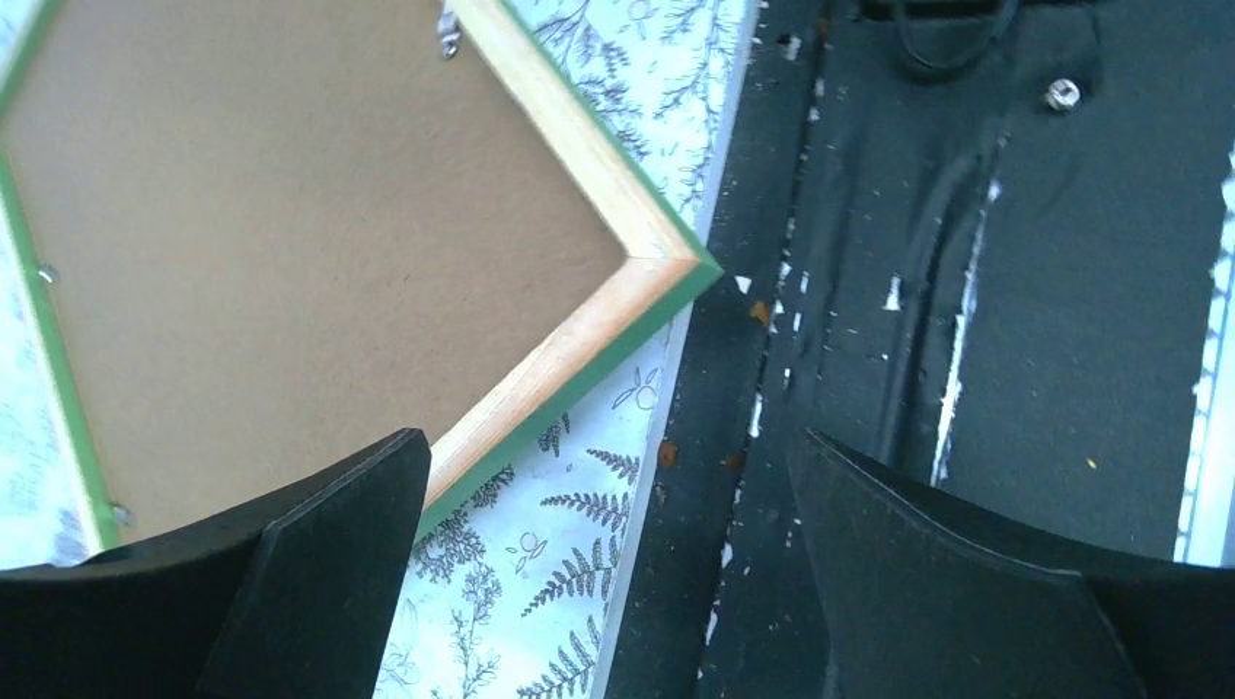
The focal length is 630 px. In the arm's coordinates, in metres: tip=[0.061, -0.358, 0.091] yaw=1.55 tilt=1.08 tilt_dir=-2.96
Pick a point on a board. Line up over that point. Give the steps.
Board: pixel (361, 243)
Where the gripper would land: (695, 445)
Offset right in the picture ≈ -0.123 m
Offset up in the picture ≈ 0.078 m
Picture right, in the arm's axes = (cos(yaw), sin(yaw)) = (cos(1.55), sin(1.55)) = (0.021, 1.000)
Picture up, in the arm's axes = (-sin(yaw), cos(yaw)) = (-1.000, 0.021)
Move = offset right × picture right + offset up × picture up = -0.123 × (0.021, 1.000) + 0.078 × (-1.000, 0.021) = (-0.081, -0.121) m
Goal = tip + move = (0.061, -0.358) + (-0.081, -0.121) = (-0.020, -0.479) m
Distance to move = √((-0.081)² + (-0.121)²) = 0.146 m
Already lined up (within 0.02 m)? 0.146 ≥ 0.02, so no
